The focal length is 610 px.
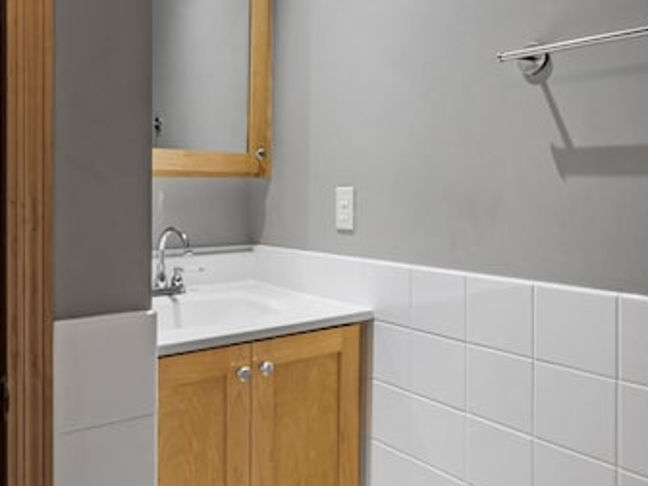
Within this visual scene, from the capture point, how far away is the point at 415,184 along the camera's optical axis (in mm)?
1684

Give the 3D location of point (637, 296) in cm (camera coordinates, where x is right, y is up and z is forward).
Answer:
(60, -10, 128)

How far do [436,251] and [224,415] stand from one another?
68 centimetres

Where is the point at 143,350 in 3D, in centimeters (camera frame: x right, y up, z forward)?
(-30, -17, 98)

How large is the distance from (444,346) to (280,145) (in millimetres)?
894

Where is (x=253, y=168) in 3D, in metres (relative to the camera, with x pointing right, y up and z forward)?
(-0.25, 0.26, 2.11)

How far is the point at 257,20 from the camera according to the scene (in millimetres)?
2073

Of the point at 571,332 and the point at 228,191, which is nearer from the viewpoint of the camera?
the point at 571,332

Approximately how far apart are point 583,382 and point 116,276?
0.97m

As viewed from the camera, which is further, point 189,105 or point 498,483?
point 189,105

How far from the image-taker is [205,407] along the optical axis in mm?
1458

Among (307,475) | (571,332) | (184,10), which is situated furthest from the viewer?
(184,10)

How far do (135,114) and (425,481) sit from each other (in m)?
1.22

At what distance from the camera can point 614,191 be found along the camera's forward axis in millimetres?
1310

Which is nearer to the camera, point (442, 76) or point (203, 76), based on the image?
point (442, 76)

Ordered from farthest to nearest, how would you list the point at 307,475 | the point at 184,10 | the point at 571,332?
the point at 184,10 > the point at 307,475 > the point at 571,332

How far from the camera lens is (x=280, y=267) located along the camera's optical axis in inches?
83.6

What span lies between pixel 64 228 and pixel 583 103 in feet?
3.55

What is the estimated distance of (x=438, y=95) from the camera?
63.3 inches

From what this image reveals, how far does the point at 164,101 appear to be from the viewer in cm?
199

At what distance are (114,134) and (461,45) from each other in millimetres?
978

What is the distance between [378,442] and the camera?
179 centimetres

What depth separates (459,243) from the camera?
1.59 m
